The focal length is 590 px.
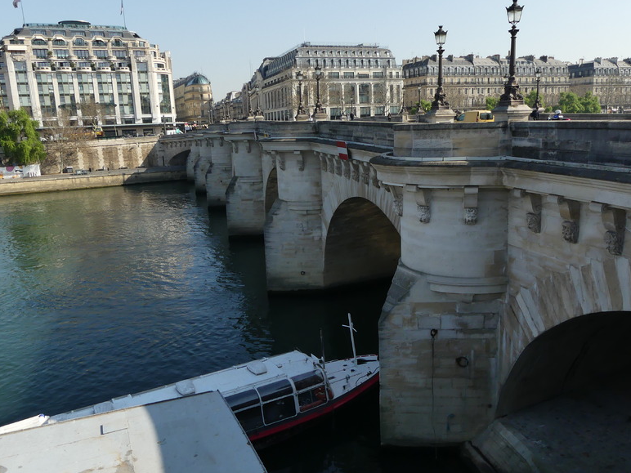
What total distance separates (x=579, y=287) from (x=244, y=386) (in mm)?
10340

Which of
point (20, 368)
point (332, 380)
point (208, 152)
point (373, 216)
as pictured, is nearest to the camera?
point (332, 380)

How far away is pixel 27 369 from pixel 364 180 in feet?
49.4

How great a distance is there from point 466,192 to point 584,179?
3.21 meters

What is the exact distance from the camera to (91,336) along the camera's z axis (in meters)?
26.4

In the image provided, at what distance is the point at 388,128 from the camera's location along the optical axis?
19.2 meters

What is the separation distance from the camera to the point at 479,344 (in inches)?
580

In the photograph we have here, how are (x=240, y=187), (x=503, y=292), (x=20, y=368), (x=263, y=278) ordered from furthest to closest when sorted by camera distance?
(x=240, y=187)
(x=263, y=278)
(x=20, y=368)
(x=503, y=292)

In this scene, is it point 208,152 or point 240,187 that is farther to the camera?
point 208,152

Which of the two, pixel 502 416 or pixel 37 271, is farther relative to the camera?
pixel 37 271

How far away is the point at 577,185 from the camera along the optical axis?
10831 millimetres

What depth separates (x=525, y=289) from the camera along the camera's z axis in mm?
13421

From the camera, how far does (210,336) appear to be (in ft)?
85.0

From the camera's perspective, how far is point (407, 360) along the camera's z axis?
15151 mm

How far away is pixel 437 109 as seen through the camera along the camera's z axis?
14784 millimetres

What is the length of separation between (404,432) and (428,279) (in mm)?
4292

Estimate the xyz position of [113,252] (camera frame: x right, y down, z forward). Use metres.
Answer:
(-14.37, 1.11, 42.44)

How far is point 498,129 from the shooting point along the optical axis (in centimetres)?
1307

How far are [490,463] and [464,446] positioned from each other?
3.23 feet

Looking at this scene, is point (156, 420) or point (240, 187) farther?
point (240, 187)

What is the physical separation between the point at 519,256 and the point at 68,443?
33.1 feet

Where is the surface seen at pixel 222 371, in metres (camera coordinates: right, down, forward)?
(-3.00, 4.36, 19.17)

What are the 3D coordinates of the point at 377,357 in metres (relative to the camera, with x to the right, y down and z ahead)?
(2.20, 4.31, 21.04)
